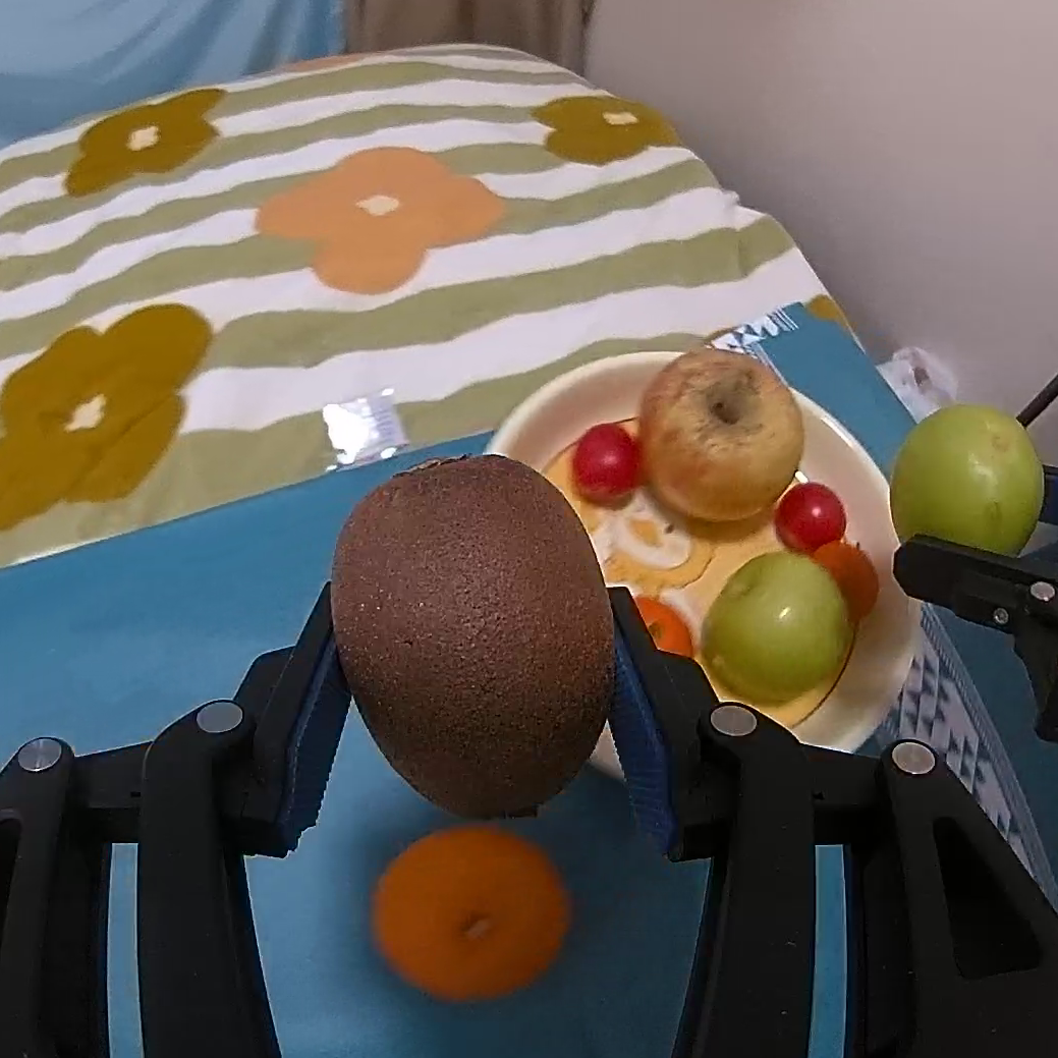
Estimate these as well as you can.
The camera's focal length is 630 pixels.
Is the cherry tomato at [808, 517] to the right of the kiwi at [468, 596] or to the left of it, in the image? right
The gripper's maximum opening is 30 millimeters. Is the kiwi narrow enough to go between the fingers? no
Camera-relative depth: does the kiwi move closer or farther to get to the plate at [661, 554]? farther
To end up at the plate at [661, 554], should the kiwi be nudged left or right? right
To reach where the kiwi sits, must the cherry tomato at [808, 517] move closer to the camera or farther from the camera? closer
